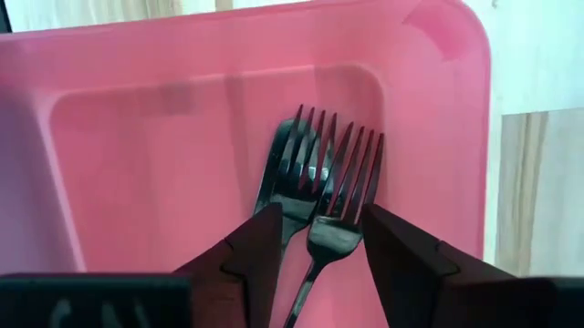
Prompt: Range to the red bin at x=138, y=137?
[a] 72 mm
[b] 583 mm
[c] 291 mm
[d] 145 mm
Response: d

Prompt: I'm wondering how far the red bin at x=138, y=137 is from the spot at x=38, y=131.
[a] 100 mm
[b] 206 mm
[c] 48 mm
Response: c

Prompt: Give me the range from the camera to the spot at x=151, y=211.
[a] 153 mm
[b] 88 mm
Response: a

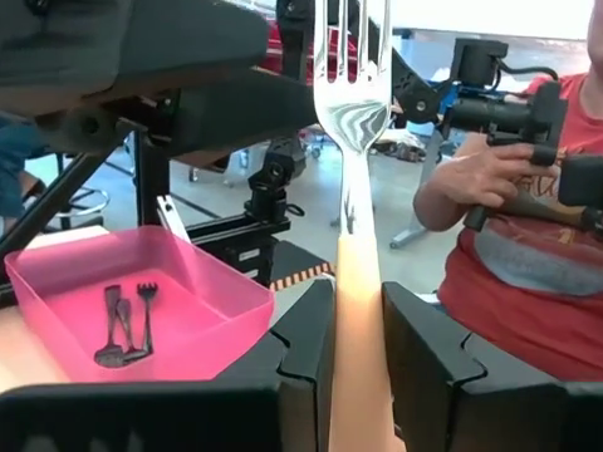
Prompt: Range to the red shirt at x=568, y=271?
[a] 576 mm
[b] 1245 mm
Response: a

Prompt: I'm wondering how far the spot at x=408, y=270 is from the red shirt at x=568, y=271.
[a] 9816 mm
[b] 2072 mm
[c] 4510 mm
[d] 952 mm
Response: b

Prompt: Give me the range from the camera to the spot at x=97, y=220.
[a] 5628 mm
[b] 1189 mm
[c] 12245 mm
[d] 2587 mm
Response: d

